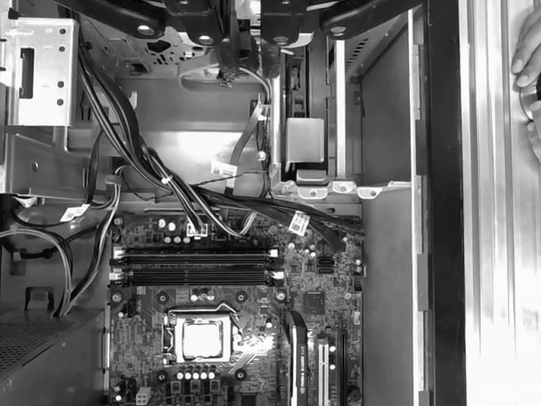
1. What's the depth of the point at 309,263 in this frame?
about 337 millimeters
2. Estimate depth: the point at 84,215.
about 334 millimeters
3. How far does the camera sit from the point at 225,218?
about 299 millimeters
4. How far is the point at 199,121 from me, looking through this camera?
about 353 millimeters
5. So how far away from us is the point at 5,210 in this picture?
about 301 millimeters
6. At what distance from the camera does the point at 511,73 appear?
about 378 millimeters
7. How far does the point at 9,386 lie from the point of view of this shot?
about 200 millimeters
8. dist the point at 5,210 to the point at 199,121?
about 193 millimeters
